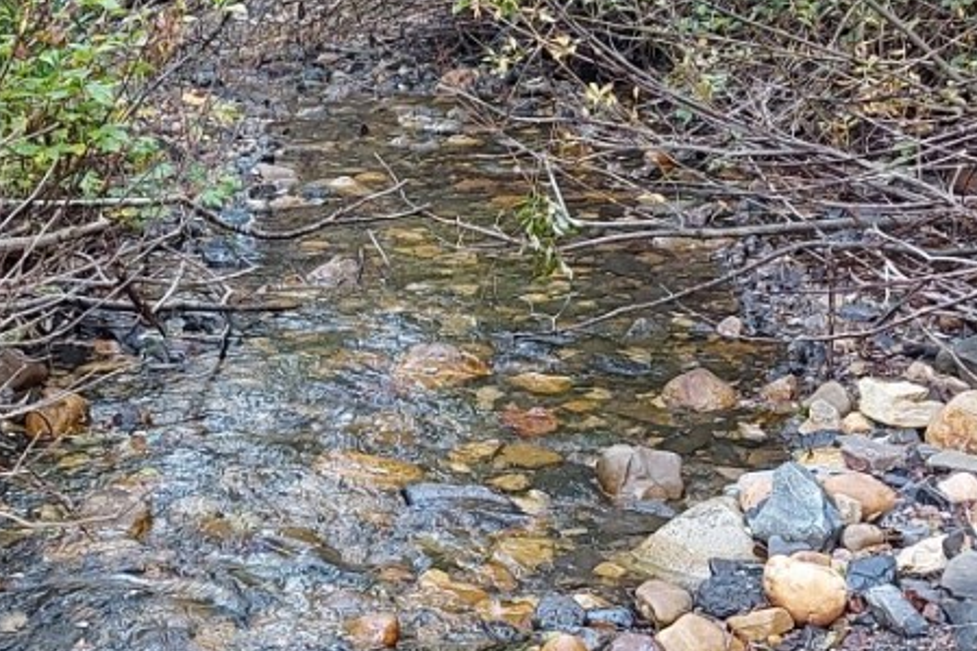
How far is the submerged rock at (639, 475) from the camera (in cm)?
379.3
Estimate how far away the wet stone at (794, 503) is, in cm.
343.4
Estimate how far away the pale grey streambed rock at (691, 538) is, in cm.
343.2
